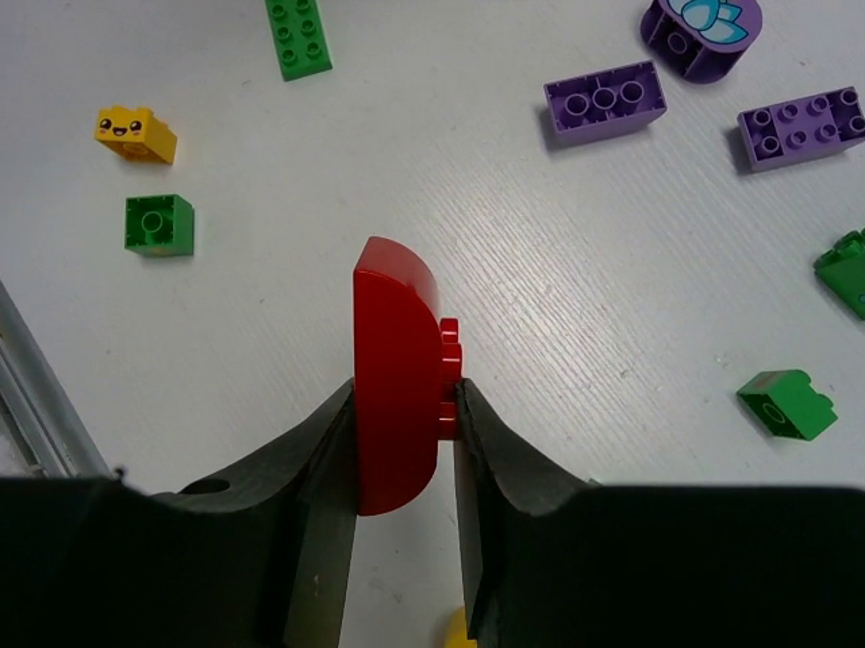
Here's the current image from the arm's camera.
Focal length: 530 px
- If the green brick at (160, 222) were spun around to face directly away from the red curved lego at (407, 357), which side of the picture would it be facing, right or left?
- left
- If a person has spotted the green brick at (160, 222), is looking leftward in the picture the right advice for finding the red curved lego at (407, 357)?
- no
- First claim: the green brick at (160, 222) is not nearer the camera than the red curved lego at (407, 357). Second claim: the red curved lego at (407, 357) is not nearer the camera than the green brick at (160, 222). Which is accurate, the first claim or the second claim?
- the first claim
